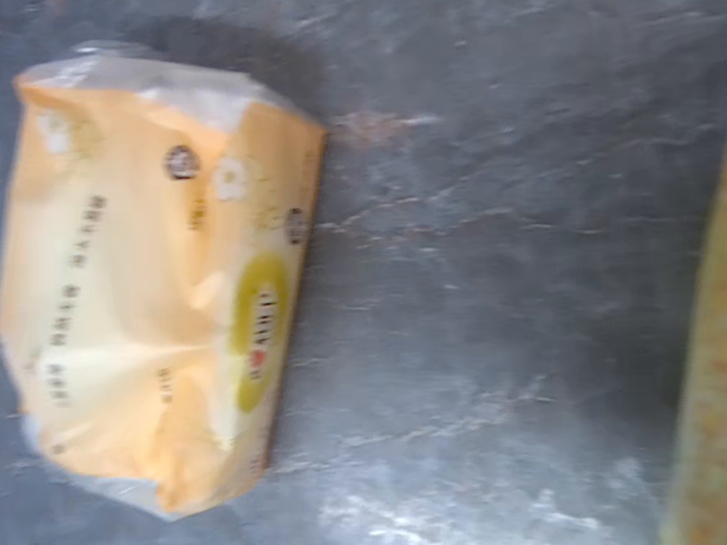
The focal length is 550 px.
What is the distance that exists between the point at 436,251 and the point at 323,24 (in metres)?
0.083

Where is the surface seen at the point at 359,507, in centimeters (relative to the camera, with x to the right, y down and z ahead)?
(-0.1, 7.5, 18.0)

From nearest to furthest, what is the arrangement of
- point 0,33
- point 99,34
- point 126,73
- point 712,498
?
1. point 712,498
2. point 126,73
3. point 99,34
4. point 0,33

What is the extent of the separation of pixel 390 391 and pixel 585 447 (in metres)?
0.062

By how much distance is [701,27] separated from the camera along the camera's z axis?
0.466ft

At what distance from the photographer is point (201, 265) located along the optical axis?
0.525 feet

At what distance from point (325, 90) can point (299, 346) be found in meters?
0.082

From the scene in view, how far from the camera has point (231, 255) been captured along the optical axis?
0.520 ft

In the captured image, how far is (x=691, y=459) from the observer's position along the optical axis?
0.109m

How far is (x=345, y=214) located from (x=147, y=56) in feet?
0.352

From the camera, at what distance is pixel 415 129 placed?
0.177 m

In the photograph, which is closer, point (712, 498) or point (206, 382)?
point (712, 498)

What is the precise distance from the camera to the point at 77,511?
0.243 m

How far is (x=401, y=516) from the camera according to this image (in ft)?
0.569

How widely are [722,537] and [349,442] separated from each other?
11.2cm

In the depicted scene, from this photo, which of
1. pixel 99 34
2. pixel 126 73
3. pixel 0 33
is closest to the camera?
pixel 126 73

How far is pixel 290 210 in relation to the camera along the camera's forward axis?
0.177 meters

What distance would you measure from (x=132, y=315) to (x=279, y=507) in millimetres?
84

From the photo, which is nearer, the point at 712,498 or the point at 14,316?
the point at 712,498

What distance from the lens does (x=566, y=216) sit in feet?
0.507

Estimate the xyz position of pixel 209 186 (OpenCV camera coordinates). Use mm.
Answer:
(-44, -22, 165)

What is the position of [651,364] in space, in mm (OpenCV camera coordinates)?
(78, 24, 143)

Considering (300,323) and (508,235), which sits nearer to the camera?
(508,235)
